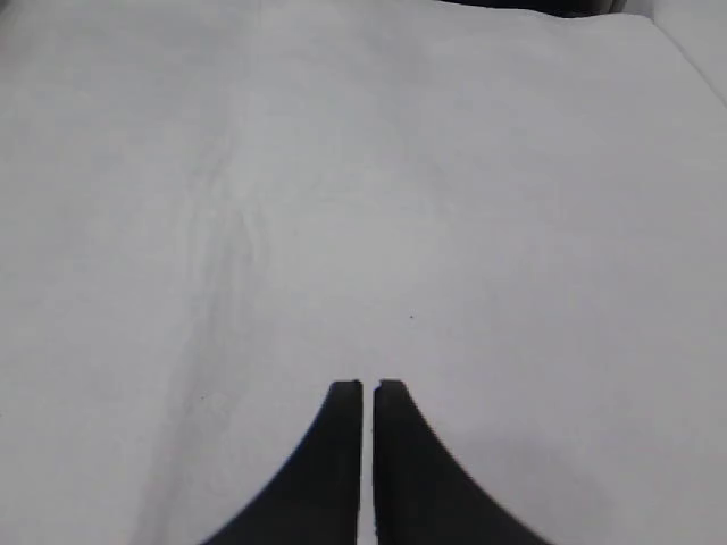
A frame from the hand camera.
<question>Tell me the distance from the viewpoint to point (139, 136). Reply in plain English.</question>
<answer>Approximately 0.312 meters.</answer>
<question>Work out how far point (510, 520) is from the camera's viewpoint. Reply in plain English.</question>
<answer>It's about 0.067 meters away.</answer>
<question>What is the distance between point (139, 136) and point (138, 134), measured point to point? Reply in plain English.</question>
<answer>It's about 0.002 meters.</answer>
<question>Tell me the distance from the camera to point (637, 479). Reply in plain English.</question>
<answer>Maybe 0.225 meters.</answer>
<question>what depth is point (565, 337) at
Reply in plain English.</question>
<answer>The camera is 0.269 meters from point (565, 337).</answer>
<question>If you stretched a string from point (565, 337) straight to point (637, 479), how long would it be? Reply in plain English.</question>
<answer>The distance is about 0.068 meters.</answer>
<question>Let me know the depth of point (138, 134). Reply in plain English.</question>
<answer>Looks like 0.314 meters.</answer>
